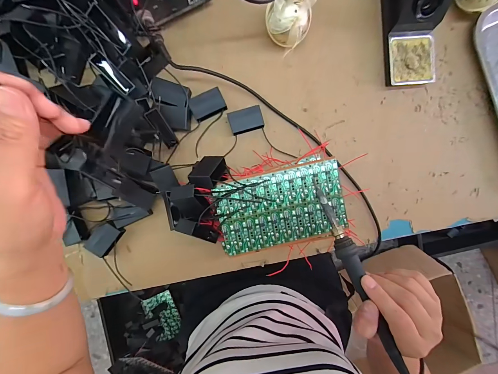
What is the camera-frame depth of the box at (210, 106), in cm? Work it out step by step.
Edges: (191, 112), (223, 97)
Real size across the line of sight ≈ 5.1 cm
Apparent size = √((223 - 191)² + (112 - 97)²) = 35 px
Focal length ≈ 250 px
Distance from the camera = focal length · real size / apparent size = 250 · 5.1 / 35 = 36.4 cm
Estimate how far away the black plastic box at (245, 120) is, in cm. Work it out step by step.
Edges: (229, 125), (262, 116)
Real size across the line of sight ≈ 5.0 cm
Apparent size = √((262 - 229)² + (125 - 116)²) = 34 px
Distance from the camera = focal length · real size / apparent size = 250 · 5.0 / 34 = 36.8 cm
